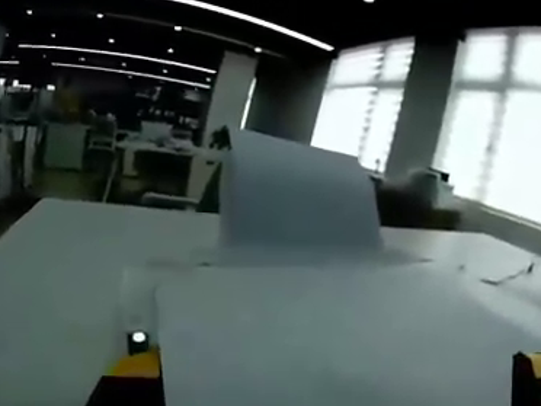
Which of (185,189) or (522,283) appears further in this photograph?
(185,189)

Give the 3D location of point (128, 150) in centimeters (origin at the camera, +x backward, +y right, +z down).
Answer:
(-346.7, -178.0, -63.7)

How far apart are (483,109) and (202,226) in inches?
103.70

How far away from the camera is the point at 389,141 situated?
329.2 centimetres

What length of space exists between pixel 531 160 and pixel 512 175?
0.213 metres

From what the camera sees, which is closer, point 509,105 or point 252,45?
point 509,105

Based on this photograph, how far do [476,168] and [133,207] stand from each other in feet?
8.566

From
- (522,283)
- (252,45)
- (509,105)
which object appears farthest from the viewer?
(252,45)

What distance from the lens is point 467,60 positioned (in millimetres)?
2338

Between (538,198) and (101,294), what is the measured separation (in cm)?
261.3

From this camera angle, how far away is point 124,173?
3605mm

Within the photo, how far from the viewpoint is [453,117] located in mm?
2501

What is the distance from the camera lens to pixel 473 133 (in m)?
2.283

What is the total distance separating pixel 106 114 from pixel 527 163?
6.071 meters

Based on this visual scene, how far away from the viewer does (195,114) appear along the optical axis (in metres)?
5.577

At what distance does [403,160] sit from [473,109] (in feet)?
3.134

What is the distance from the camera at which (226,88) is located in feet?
17.176

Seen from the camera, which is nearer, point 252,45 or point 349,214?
point 349,214

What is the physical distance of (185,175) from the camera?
11.242 ft

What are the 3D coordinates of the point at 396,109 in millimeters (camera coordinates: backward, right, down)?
(-3221, 1413, -1099)

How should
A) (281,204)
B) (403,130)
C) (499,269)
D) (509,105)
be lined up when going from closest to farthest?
(281,204) → (499,269) → (509,105) → (403,130)

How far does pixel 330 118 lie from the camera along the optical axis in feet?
14.295

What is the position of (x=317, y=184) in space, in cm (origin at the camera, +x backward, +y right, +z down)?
(-38.0, 5.9, -2.4)
